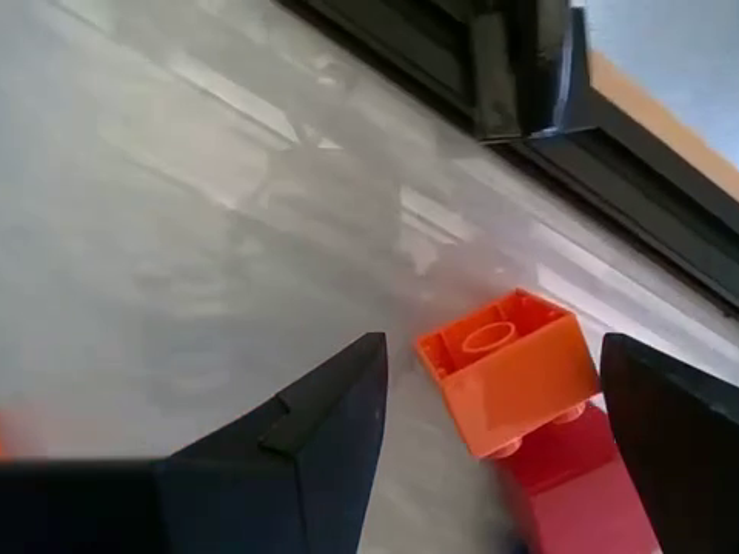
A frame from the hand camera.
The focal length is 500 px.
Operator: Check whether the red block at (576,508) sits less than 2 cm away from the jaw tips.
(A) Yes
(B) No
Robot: (B) No
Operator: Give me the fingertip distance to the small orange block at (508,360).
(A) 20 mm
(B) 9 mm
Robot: (B) 9 mm
